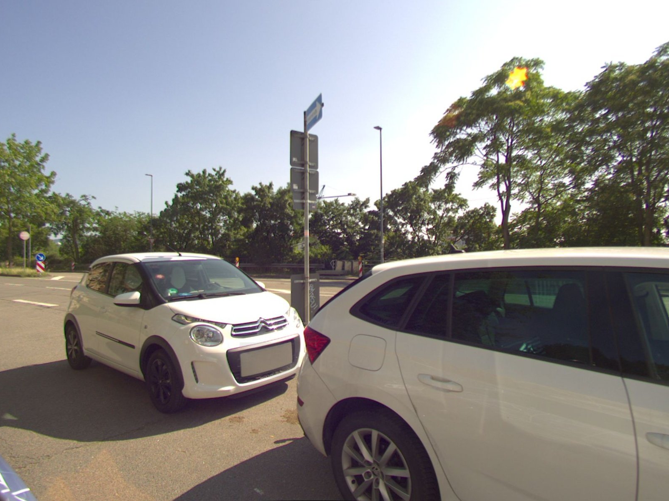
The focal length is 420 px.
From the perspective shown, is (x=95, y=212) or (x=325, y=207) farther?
(x=95, y=212)

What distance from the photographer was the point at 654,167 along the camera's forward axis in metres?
25.5

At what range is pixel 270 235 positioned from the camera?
35.5 m

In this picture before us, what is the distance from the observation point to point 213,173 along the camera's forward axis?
41.8 metres

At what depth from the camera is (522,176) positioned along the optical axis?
33.4 m

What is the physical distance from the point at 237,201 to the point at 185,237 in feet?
27.7

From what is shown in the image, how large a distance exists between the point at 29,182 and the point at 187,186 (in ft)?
49.0

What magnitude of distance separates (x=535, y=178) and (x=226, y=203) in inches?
1115

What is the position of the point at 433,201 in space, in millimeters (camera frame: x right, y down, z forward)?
(7968, -3902, 34033)

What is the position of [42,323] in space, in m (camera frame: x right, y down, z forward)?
(-6.63, 1.61, 9.19)

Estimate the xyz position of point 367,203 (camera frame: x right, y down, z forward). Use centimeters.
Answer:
(262, -365, 3378)

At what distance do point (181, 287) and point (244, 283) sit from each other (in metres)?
1.23

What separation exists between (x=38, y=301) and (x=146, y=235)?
39650 millimetres

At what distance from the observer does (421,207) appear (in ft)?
105

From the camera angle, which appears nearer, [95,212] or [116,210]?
[116,210]

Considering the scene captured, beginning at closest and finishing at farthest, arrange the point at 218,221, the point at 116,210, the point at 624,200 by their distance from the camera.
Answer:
the point at 624,200, the point at 218,221, the point at 116,210

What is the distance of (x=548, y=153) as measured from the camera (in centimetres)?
2876

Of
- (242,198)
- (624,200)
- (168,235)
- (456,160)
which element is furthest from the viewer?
(168,235)

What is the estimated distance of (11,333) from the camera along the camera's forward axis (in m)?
8.02

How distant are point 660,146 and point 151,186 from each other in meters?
42.4

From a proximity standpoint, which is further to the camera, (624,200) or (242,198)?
(242,198)

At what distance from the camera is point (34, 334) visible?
795 centimetres

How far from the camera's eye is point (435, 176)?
27596 millimetres
